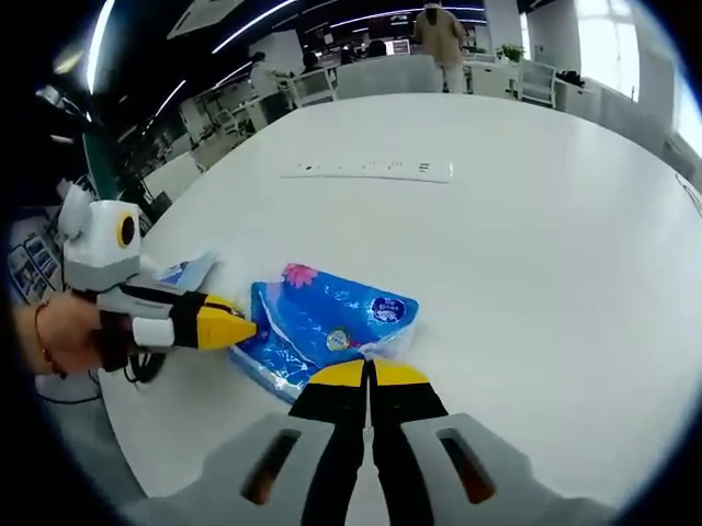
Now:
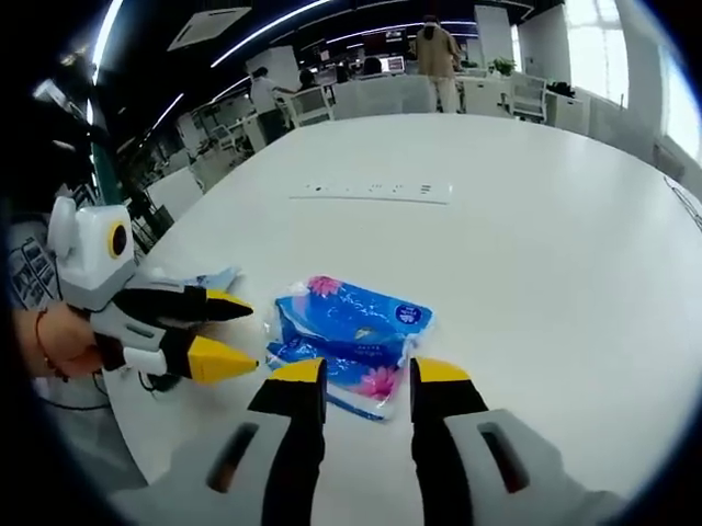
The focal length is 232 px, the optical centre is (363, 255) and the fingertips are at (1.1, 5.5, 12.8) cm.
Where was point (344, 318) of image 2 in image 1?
[317, 310]
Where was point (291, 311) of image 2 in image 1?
[265, 301]
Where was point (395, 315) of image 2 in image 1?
[372, 309]
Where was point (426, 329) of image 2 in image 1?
[410, 325]
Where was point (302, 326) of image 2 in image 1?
[273, 318]
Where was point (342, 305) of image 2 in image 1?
[316, 296]
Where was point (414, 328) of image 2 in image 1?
[394, 325]
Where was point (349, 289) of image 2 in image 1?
[325, 279]
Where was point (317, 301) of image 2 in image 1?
[290, 292]
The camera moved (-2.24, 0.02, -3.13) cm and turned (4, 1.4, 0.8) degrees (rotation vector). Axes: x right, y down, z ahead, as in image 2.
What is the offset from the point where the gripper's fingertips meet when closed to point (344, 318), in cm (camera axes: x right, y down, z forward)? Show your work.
Same point in image 1: (317, 310)
Lens distortion: small
Without the rotation = (317, 310) rotated by (-4, -1.4, -0.8) degrees = (311, 328)
Parallax in x = 311 - 344 = -33 px
Pixels from centre = 311 - 363 = -52 px
Depth = (focal length * move right - pixels from centre * move ahead) / parallax = (232 * (-2.24) - (-52) * (-3.13)) / (-33) = (-519.68 - 162.76) / (-33) = -682.44 / (-33) = 20.7 cm
Right of the camera ≈ -1.7 cm
Down from the camera ≈ 5.8 cm
From the fingertips = (right, down, depth) - fingertips = (-1.7, 5.8, 20.7) - (1.1, 5.5, 12.8) = (-2.8, 0.3, 7.9) cm
Between the fingers? no
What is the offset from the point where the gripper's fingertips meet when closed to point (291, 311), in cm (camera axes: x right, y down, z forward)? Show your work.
Same point in image 1: (265, 301)
Lens distortion: too large to triangulate
Estimated depth ≈ 20.2 cm
Right of the camera ≈ -6.7 cm
Down from the camera ≈ 5.2 cm
From the fingertips = (right, down, depth) - fingertips = (-6.7, 5.2, 20.2) - (1.1, 5.5, 12.8) = (-7.8, -0.3, 7.4) cm
Between the fingers? no
